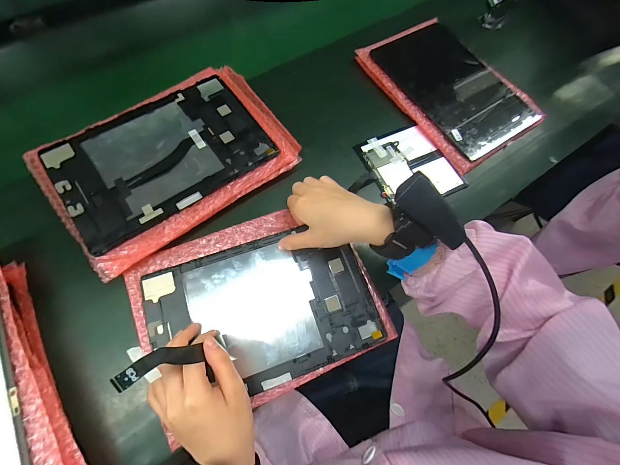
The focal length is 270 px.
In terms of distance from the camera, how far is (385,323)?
326 millimetres

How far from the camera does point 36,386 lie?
0.843ft

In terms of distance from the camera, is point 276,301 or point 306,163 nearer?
point 276,301

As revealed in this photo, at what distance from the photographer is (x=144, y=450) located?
273 mm

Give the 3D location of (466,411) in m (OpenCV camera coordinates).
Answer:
(0.249, 0.284, 0.434)

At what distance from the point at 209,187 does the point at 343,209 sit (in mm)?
174

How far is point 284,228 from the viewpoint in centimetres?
35.4

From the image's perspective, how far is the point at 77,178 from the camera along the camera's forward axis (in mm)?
329

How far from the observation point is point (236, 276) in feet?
1.077

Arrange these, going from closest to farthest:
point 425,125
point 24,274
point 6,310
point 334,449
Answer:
point 6,310, point 24,274, point 334,449, point 425,125

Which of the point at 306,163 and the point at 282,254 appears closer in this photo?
the point at 282,254

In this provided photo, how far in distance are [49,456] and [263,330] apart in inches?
8.02

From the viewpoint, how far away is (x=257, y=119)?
384mm

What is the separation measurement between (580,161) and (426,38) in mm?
463

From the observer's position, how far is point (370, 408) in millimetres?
409

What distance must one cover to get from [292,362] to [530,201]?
2.639 ft

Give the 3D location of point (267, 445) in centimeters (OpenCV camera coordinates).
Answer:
(-6.5, 32.3, 41.4)

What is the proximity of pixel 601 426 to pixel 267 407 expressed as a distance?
1.362ft

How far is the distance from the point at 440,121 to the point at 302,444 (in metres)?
0.507

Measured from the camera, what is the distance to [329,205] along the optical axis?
0.939 feet

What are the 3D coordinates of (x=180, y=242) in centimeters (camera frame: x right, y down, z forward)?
(-16.1, 1.3, 33.9)

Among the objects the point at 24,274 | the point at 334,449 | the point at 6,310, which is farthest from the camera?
the point at 334,449

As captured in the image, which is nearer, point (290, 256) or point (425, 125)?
point (290, 256)
